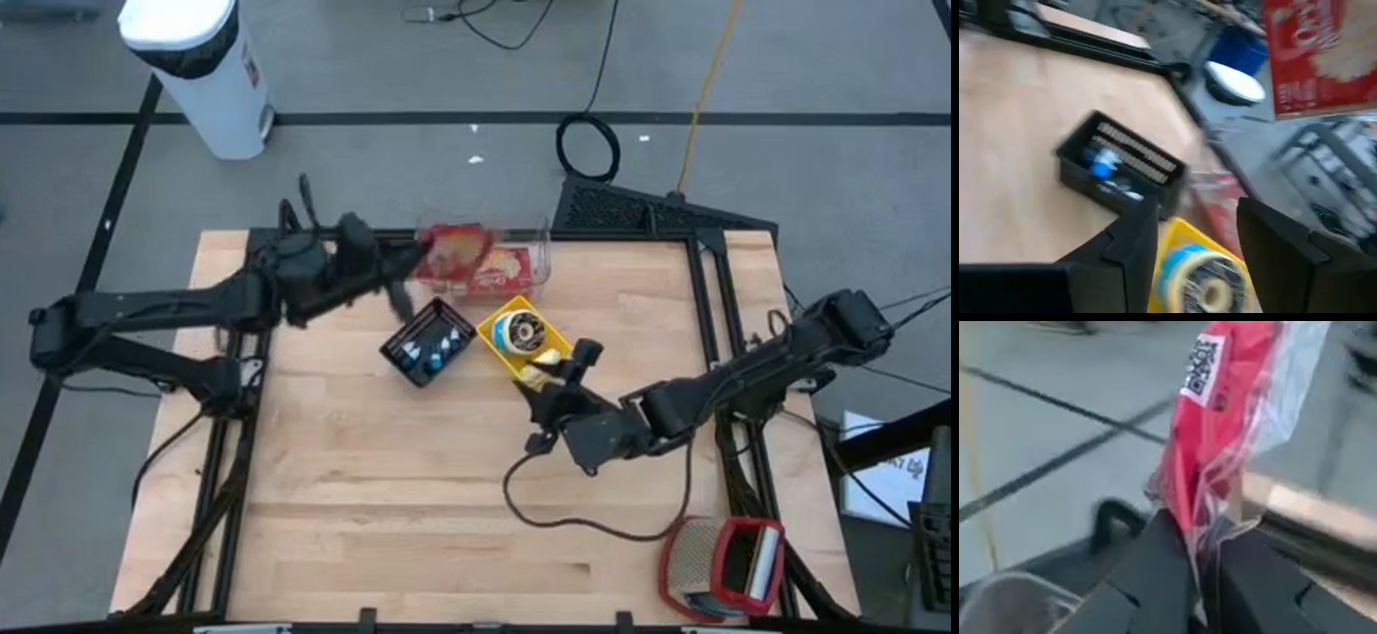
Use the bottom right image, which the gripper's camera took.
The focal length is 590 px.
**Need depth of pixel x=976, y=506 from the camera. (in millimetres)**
Close to 2127 millimetres.

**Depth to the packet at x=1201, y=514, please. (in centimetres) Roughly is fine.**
Estimated at 10 centimetres.

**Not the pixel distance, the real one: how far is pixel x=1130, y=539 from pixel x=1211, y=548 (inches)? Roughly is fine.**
My estimate is 23 inches.

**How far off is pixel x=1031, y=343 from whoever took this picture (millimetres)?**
I'd estimate 3794 millimetres.

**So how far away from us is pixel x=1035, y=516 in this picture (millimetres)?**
Roughly 2130 millimetres.

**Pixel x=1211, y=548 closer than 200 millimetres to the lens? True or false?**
True.

